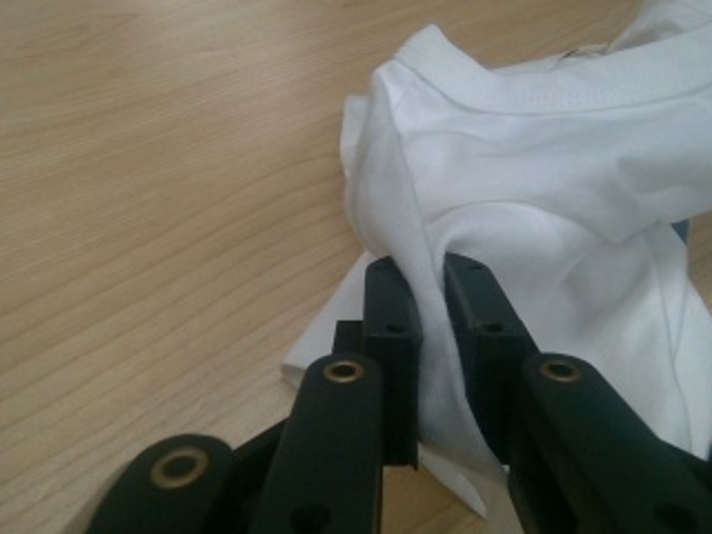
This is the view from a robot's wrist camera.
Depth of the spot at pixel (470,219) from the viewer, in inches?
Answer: 5.1 in
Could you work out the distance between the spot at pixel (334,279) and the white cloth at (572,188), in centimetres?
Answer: 8.9 cm
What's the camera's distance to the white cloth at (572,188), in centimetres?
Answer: 14.4 cm
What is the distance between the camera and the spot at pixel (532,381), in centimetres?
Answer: 6.9 cm
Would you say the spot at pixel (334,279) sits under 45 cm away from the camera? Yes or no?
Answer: Yes
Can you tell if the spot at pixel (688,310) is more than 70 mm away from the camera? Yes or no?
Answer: Yes
